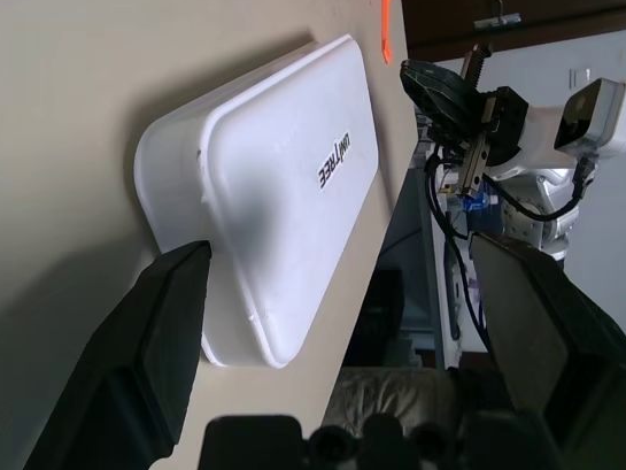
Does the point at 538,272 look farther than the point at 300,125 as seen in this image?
No

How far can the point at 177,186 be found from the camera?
0.422ft

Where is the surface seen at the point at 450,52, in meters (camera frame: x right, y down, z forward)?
(0.650, -0.862, 2.141)

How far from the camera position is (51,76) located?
0.108 metres

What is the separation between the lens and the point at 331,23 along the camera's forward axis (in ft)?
1.075

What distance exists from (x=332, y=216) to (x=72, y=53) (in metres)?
0.133

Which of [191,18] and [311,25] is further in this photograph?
[311,25]

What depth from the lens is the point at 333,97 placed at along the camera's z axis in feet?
0.770

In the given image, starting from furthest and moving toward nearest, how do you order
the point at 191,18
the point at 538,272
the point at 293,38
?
the point at 293,38 > the point at 191,18 > the point at 538,272

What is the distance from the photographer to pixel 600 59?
6.498 ft

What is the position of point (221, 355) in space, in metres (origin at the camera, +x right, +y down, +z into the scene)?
(-0.033, 0.043, 0.161)

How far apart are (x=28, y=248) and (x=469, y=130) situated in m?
0.387

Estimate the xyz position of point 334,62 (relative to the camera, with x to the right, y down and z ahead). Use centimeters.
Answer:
(1.2, -9.2, 24.2)

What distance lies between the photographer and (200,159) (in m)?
0.125

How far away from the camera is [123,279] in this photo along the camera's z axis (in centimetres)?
13.1

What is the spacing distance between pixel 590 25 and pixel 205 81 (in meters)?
2.310

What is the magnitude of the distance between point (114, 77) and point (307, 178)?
8.6 centimetres

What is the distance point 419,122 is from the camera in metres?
0.751

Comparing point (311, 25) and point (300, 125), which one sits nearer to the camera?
point (300, 125)

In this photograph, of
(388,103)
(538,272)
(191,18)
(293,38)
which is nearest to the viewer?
(538,272)

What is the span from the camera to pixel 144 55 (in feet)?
0.454

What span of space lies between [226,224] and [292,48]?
161 mm
